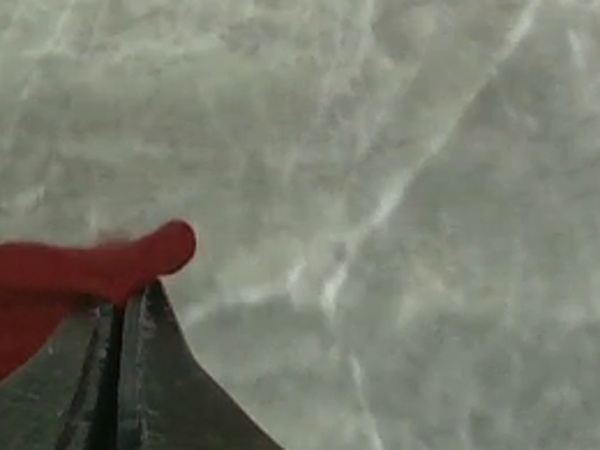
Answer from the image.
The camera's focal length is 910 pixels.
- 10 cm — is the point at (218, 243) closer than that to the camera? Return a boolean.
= False
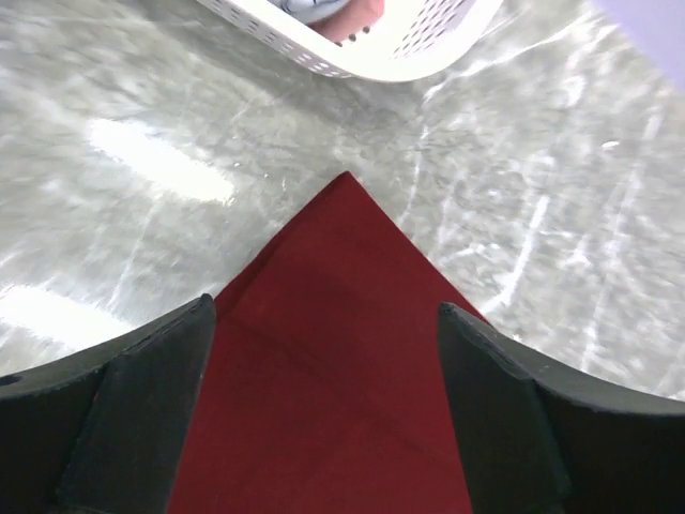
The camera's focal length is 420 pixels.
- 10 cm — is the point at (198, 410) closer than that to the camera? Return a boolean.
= False
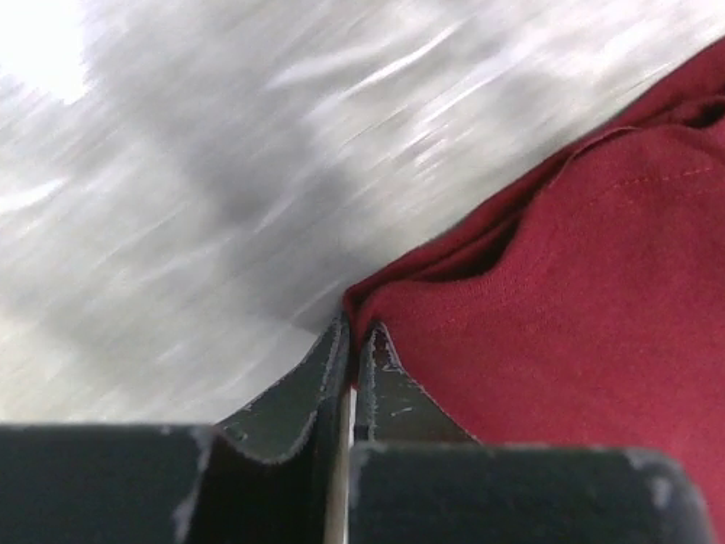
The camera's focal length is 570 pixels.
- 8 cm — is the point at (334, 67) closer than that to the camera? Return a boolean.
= False
